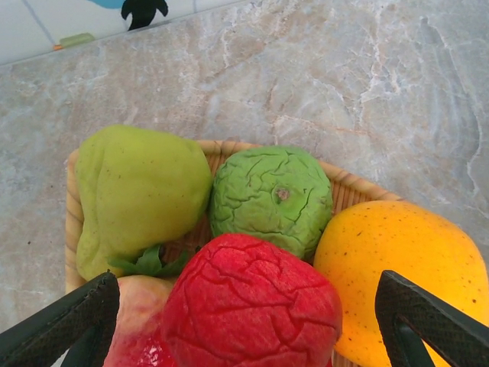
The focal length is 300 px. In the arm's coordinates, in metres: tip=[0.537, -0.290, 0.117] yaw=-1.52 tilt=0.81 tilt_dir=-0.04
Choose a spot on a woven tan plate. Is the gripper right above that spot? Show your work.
Woven tan plate: pixel (352, 190)
Spot straight below the gripper: (247, 288)
Error right in the picture ≈ 0.075 m
Error up in the picture ≈ 0.058 m
Picture right, in the arm's axes = (cos(yaw), sin(yaw)) = (cos(-1.52), sin(-1.52)) = (0.051, -0.999)
Picture up, in the arm's axes = (-sin(yaw), cos(yaw)) = (0.999, 0.051)
Move = error right × picture right + error up × picture up = 0.075 × (0.051, -0.999) + 0.058 × (0.999, 0.051) = (0.062, -0.072) m
New position = tip + move = (0.537, -0.290) + (0.062, -0.072) = (0.599, -0.362) m
Length of the move = √(0.062² + (-0.072)²) = 0.095 m
Lined up (within 0.02 m)? 0.095 ≥ 0.02, so no
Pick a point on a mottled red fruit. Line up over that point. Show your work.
Mottled red fruit: pixel (248, 305)
Spot straight below the gripper: (247, 288)
Error right in the picture ≈ 0.000 m
Error up in the picture ≈ -0.005 m
Picture right, in the arm's axes = (cos(yaw), sin(yaw)) = (cos(-1.52), sin(-1.52)) = (0.051, -0.999)
Picture up, in the arm's axes = (-sin(yaw), cos(yaw)) = (0.999, 0.051)
Move = error right × picture right + error up × picture up = 0.000 × (0.051, -0.999) + (-0.005) × (0.999, 0.051) = (-0.005, 0.000) m
New position = tip + move = (0.537, -0.290) + (-0.005, 0.000) = (0.532, -0.290) m
Length of the move = √((-0.005)² + 0.000²) = 0.005 m
Lined up before moving (within 0.02 m)? 0.005 < 0.02, so yes
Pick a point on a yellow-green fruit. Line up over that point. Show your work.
Yellow-green fruit: pixel (145, 180)
Spot straight below the gripper: (247, 288)
Error right in the picture ≈ -0.041 m
Error up in the picture ≈ 0.043 m
Picture right, in the arm's axes = (cos(yaw), sin(yaw)) = (cos(-1.52), sin(-1.52)) = (0.051, -0.999)
Picture up, in the arm's axes = (-sin(yaw), cos(yaw)) = (0.999, 0.051)
Move = error right × picture right + error up × picture up = -0.041 × (0.051, -0.999) + 0.043 × (0.999, 0.051) = (0.041, 0.043) m
New position = tip + move = (0.537, -0.290) + (0.041, 0.043) = (0.578, -0.247) m
Length of the move = √(0.041² + 0.043²) = 0.059 m
Lined up before moving (within 0.02 m)? 0.059 ≥ 0.02, so no
